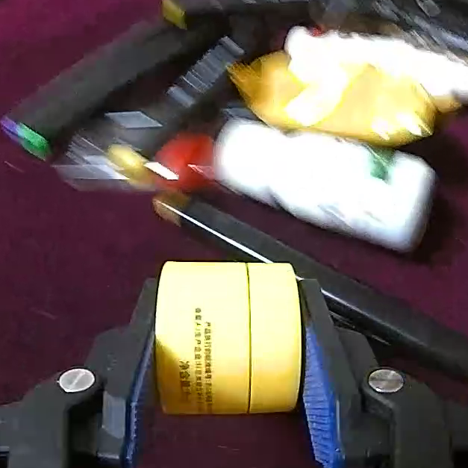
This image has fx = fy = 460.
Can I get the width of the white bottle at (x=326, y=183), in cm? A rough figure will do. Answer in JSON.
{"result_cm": 3}
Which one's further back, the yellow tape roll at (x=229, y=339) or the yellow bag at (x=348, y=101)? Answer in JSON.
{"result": "yellow bag"}
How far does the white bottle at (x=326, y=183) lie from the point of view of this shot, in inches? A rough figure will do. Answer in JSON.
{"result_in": 6}
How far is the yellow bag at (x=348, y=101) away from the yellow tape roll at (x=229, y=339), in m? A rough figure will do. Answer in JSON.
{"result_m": 0.10}
